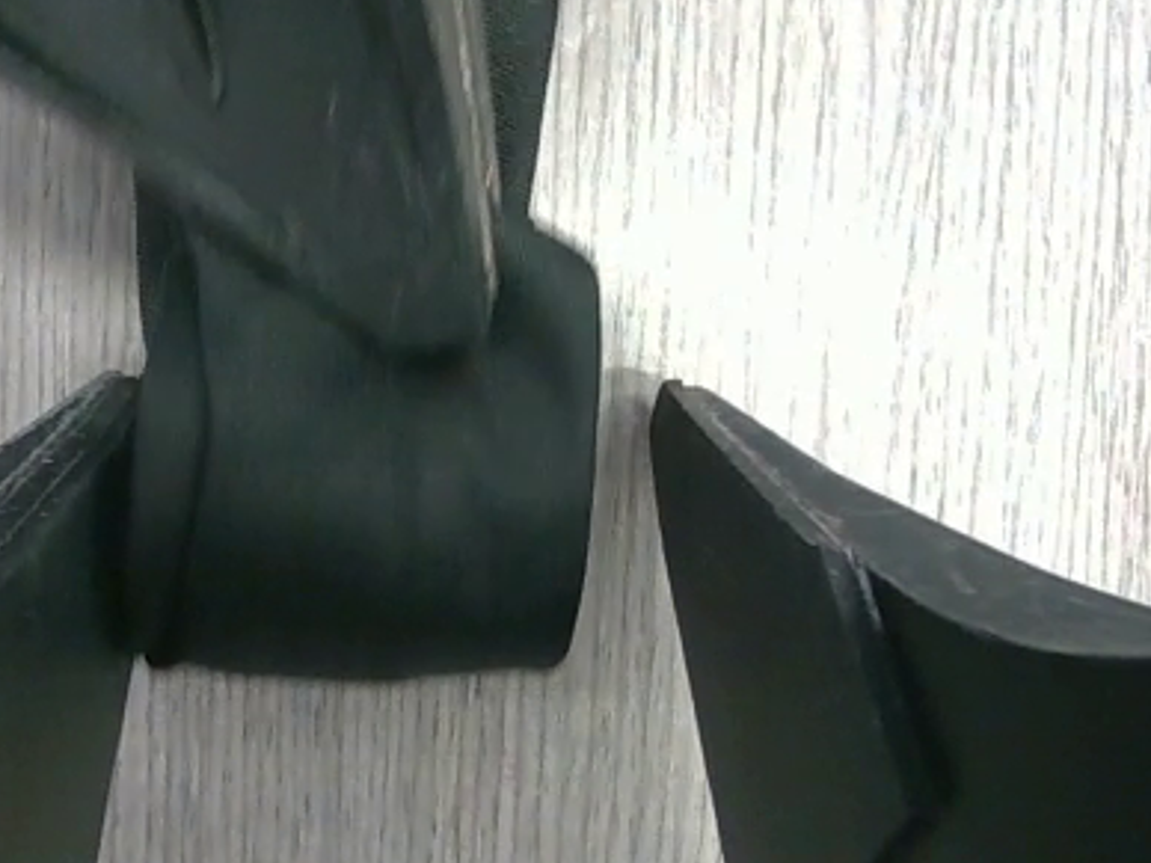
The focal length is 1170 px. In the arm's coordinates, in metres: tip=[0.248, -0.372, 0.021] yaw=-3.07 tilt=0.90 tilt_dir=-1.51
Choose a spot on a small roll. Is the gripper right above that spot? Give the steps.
Small roll: pixel (375, 514)
Where the gripper would land: (409, 410)
Gap right in the picture: about -0.004 m
Gap up in the picture: about -0.011 m
Picture right, in the arm's axes = (cos(yaw), sin(yaw)) = (cos(-3.07), sin(-3.07)) = (-0.997, -0.072)
Picture up, in the arm's axes = (-sin(yaw), cos(yaw)) = (0.072, -0.997)
Move = gap right * picture right + gap up * picture up = -0.004 * (-0.997, -0.072) + (-0.011) * (0.072, -0.997) = (0.003, 0.011) m
Goal = tip + move = (0.248, -0.372) + (0.003, 0.011) = (0.251, -0.361) m
Distance to move = sqrt(0.003^2 + 0.011^2) = 0.011 m
Lined up (within 0.02 m)? 0.011 < 0.02, so yes
